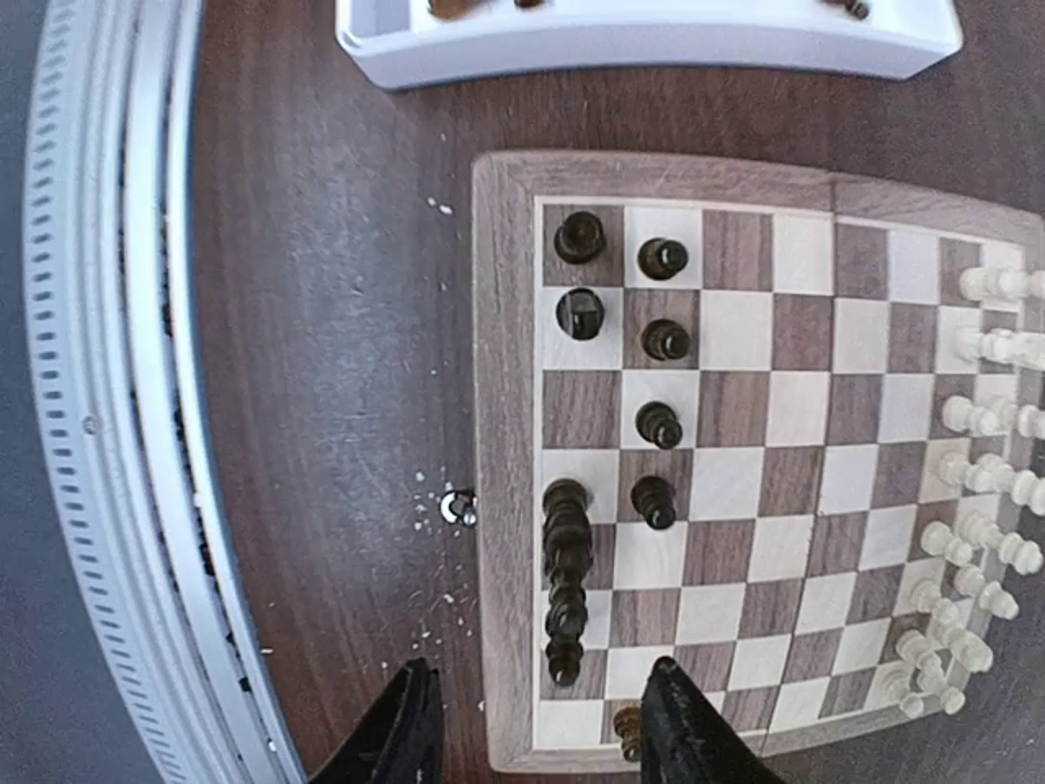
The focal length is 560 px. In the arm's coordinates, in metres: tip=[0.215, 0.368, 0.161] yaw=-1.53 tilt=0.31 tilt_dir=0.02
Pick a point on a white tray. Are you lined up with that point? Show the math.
White tray: at (397, 41)
Where the gripper would land: (536, 495)
Offset right in the picture ≈ -0.047 m
Offset up in the picture ≈ 0.173 m
Picture right, in the arm's axes = (cos(yaw), sin(yaw)) = (cos(-1.53), sin(-1.53)) = (0.041, -0.999)
Picture up, in the arm's axes = (-sin(yaw), cos(yaw)) = (0.999, 0.041)
Move = offset right × picture right + offset up × picture up = -0.047 × (0.041, -0.999) + 0.173 × (0.999, 0.041) = (0.171, 0.054) m
Target = tip + move = (0.215, 0.368) + (0.171, 0.054) = (0.386, 0.422) m
Length of the move = √(0.171² + 0.054²) = 0.179 m
Lined up (within 0.02 m)? 0.179 ≥ 0.02, so no
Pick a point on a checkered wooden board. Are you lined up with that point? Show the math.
Checkered wooden board: at (822, 314)
Where the gripper would land: (536, 495)
Offset right in the picture ≈ 0.116 m
Offset up in the picture ≈ 0.069 m
Picture right, in the arm's axes = (cos(yaw), sin(yaw)) = (cos(-1.53), sin(-1.53)) = (0.041, -0.999)
Picture up, in the arm's axes = (-sin(yaw), cos(yaw)) = (0.999, 0.041)
Move = offset right × picture right + offset up × picture up = 0.116 × (0.041, -0.999) + 0.069 × (0.999, 0.041) = (0.074, -0.113) m
Target = tip + move = (0.215, 0.368) + (0.074, -0.113) = (0.289, 0.255) m
Length of the move = √(0.074² + (-0.113)²) = 0.135 m
Lined up (within 0.02 m)? 0.135 ≥ 0.02, so no
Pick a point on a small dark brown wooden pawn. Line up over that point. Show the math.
Small dark brown wooden pawn: at (658, 425)
Where the gripper would land: (536, 495)
Offset right in the picture ≈ 0.041 m
Offset up in the picture ≈ 0.030 m
Picture right, in the arm's axes = (cos(yaw), sin(yaw)) = (cos(-1.53), sin(-1.53)) = (0.041, -0.999)
Picture up, in the arm's axes = (-sin(yaw), cos(yaw)) = (0.999, 0.041)
Move = offset right × picture right + offset up × picture up = 0.041 × (0.041, -0.999) + 0.030 × (0.999, 0.041) = (0.032, -0.040) m
Target = tip + move = (0.215, 0.368) + (0.032, -0.040) = (0.247, 0.328) m
Length of the move = √(0.032² + (-0.040)²) = 0.051 m
Lined up already (within 0.02 m)? 0.051 ≥ 0.02, so no
